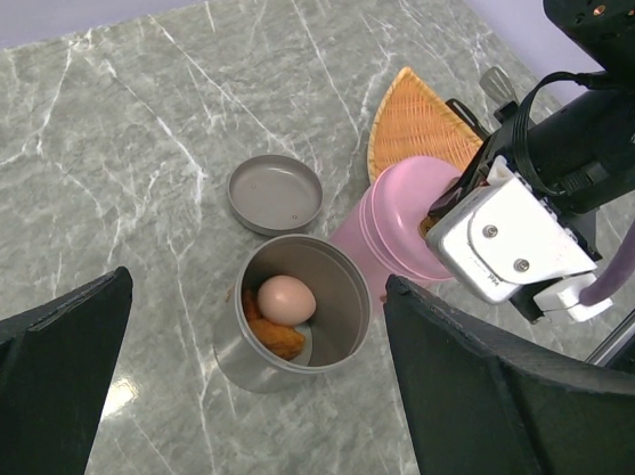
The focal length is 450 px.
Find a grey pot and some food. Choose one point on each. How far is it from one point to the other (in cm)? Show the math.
Grey pot: pixel (335, 330), depth ~ 40.3 cm
Food: pixel (285, 299), depth ~ 41.2 cm
Difference across the image ~ 5.3 cm
Depth difference = 41.2 - 40.3 = 0.9 cm
Total distance = sqrt(difference across the image**2 + depth difference**2) = sqrt(5.3**2 + 0.9**2) = 5.4 cm
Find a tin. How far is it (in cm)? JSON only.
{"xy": [236, 370], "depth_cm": 41.4}
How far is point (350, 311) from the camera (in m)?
0.38
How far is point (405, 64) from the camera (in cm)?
71.0
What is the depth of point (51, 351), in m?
0.10
